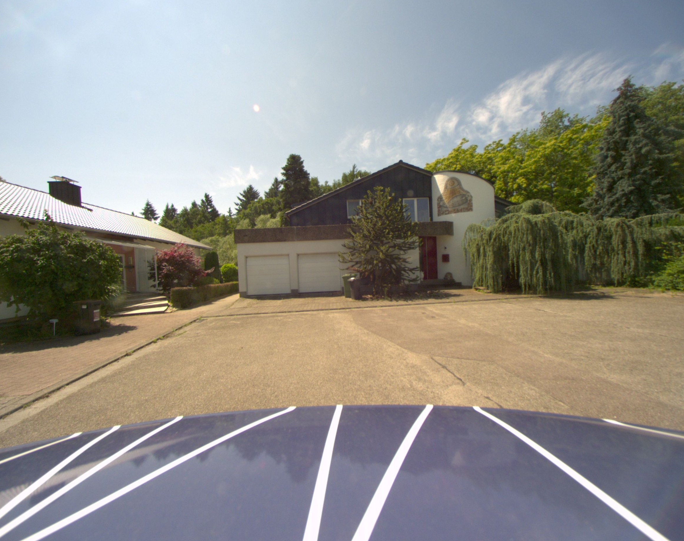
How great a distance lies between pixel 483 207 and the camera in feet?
47.2

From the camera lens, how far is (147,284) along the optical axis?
1558cm

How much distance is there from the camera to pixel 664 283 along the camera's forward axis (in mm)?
9815

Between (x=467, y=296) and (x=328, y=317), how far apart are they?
6515 mm

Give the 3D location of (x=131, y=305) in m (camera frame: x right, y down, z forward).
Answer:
(-9.09, 1.50, 11.46)

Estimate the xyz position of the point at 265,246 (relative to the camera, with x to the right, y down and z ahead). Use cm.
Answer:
(-402, -129, 1395)

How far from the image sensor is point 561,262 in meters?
9.70

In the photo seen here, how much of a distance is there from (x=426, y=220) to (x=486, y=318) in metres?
10.1

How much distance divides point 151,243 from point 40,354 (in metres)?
11.7

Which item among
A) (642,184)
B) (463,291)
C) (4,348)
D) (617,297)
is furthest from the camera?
(642,184)

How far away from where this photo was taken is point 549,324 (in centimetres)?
660

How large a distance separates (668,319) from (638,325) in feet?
4.07

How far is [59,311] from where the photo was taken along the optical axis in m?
7.26

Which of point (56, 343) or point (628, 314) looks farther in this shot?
point (628, 314)

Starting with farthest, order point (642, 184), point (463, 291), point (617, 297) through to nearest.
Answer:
point (642, 184) → point (463, 291) → point (617, 297)

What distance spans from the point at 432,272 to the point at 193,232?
251 ft

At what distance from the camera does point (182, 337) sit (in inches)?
285

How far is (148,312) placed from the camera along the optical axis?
11.0m

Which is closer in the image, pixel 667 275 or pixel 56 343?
pixel 56 343

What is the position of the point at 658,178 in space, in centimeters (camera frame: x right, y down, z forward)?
(2538, -739, 2160)

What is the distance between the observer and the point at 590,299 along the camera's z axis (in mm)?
9760

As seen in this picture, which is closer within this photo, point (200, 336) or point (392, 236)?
point (200, 336)

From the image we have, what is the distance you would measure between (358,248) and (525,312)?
802cm
